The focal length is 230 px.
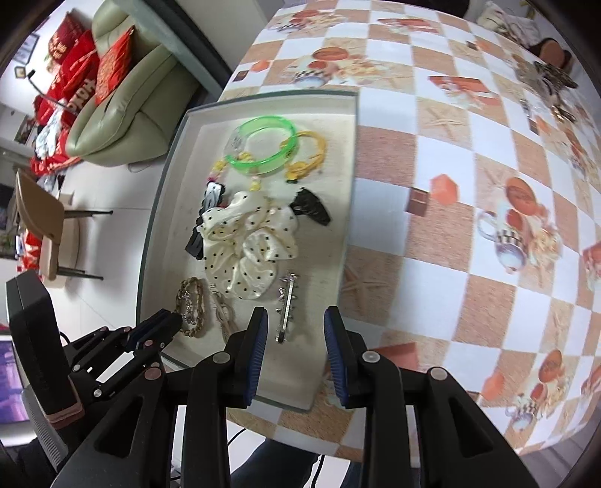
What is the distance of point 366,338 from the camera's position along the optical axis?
0.608 ft

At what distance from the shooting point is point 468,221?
16.9 cm

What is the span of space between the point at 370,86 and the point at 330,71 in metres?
0.060

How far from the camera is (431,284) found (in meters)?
0.175

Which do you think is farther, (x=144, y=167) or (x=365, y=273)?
(x=144, y=167)

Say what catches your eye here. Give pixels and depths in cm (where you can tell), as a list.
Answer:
- chair (41,225)
- silver barrette (287,308): 20.0 cm

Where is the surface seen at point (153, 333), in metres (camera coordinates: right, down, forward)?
(-0.117, 0.064, 0.157)

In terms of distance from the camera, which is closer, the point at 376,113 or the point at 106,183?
the point at 376,113

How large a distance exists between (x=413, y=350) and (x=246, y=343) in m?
0.155

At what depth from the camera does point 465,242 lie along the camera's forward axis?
0.551ft

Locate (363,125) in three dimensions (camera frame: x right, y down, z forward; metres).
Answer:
(0.072, -0.137, 0.207)

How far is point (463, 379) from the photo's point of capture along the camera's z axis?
0.152m

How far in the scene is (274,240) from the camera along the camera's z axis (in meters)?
0.178

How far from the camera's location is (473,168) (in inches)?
6.68

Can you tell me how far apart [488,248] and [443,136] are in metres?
0.123

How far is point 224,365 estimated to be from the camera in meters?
0.076

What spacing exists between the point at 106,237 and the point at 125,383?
62.66 inches

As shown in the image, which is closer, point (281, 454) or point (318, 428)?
point (318, 428)
